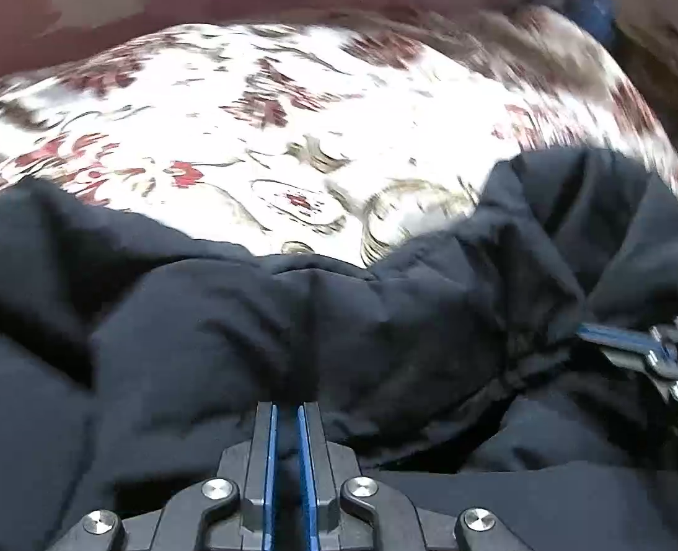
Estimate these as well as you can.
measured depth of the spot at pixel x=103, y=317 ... 5 inches
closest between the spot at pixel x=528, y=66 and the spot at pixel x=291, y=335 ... The spot at pixel x=291, y=335
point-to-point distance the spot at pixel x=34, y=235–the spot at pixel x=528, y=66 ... 41 inches
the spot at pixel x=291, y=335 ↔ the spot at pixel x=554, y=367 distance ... 5 inches
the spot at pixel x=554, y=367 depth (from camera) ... 6 inches
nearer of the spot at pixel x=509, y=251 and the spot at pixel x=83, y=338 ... The spot at pixel x=83, y=338
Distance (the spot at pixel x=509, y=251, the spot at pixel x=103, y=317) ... 7 inches
